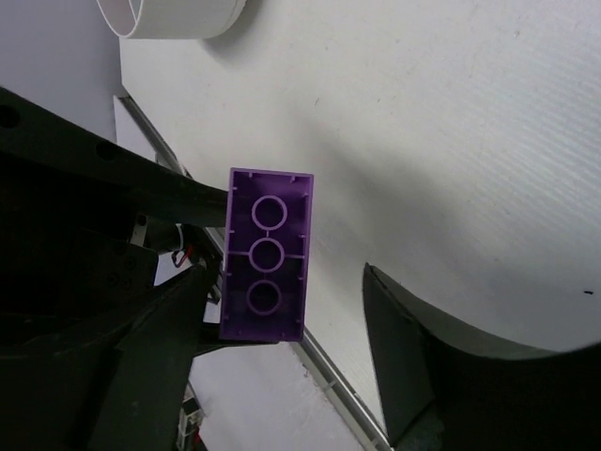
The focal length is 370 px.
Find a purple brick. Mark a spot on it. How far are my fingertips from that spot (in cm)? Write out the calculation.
Where the fingertips would meet: at (285, 272), depth ~ 14.9 cm
Purple brick: at (268, 229), depth ~ 13.8 cm
Ahead = object depth - fingertip depth = 13.8 - 14.9 = -1.1 cm
Right of the fingertips ~ -0.6 cm
Down from the fingertips ~ -1.7 cm
Distance = sqrt(ahead**2 + right**2 + down**2) = sqrt((-1.1)**2 + (-0.6)**2 + (-1.7)**2) = 2.1 cm
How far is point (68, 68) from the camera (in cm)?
59.3
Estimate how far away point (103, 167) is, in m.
0.142
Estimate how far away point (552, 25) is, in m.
0.154
